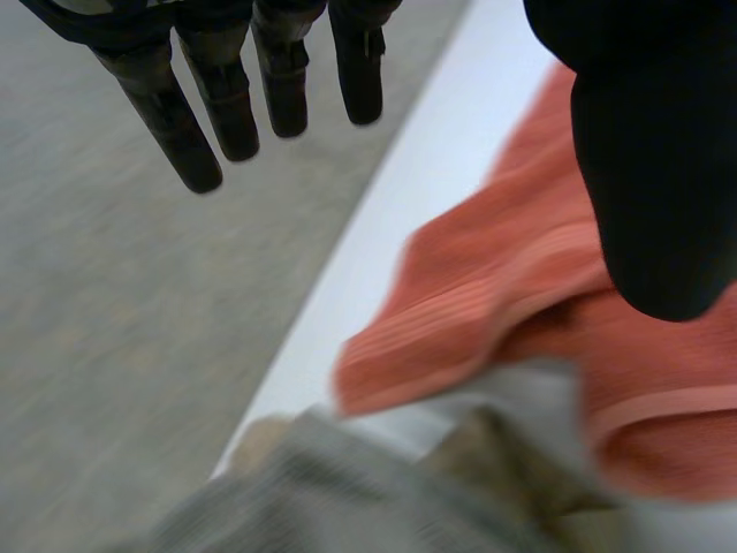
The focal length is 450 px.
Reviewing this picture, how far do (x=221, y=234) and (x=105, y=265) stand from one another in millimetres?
134

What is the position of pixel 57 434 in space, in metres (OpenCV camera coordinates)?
(-0.341, 0.169, 0.488)

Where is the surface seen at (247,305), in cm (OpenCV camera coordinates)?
(-15.9, 3.3, 58.7)

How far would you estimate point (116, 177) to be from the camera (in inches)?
19.97

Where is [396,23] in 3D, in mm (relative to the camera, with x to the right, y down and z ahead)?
(41, -391, 683)

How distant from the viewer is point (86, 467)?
50.3 cm

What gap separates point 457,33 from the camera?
721 mm

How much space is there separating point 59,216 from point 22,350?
0.482 feet

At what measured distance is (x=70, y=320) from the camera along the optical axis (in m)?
0.491

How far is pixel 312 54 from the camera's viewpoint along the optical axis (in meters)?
0.619

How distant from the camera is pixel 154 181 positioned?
1.729 ft

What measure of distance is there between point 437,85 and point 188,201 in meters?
0.397

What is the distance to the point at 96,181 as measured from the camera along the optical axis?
49.7 cm

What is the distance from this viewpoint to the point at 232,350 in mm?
579

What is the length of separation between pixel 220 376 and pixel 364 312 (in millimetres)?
209

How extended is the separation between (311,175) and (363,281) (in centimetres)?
18.1

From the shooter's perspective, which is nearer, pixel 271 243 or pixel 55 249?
pixel 55 249

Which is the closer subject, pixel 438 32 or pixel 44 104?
pixel 44 104

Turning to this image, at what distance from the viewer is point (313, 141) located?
625 millimetres

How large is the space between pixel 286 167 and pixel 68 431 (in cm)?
40.3
